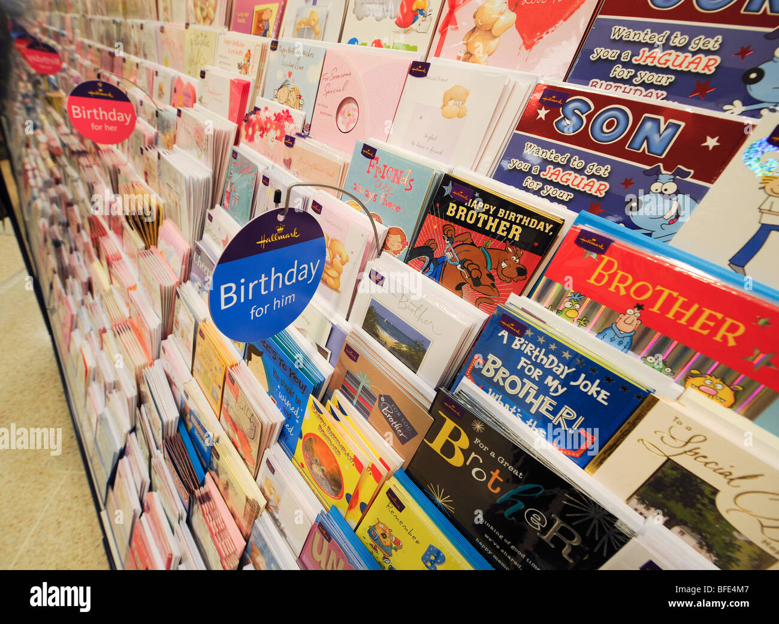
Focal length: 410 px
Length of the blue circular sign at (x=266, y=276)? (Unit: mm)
149
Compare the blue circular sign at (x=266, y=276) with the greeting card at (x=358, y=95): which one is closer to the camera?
blue circular sign
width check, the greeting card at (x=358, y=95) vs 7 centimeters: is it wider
Yes
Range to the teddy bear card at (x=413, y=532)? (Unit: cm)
43.2
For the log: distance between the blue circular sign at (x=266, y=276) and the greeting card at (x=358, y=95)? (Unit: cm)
24.9
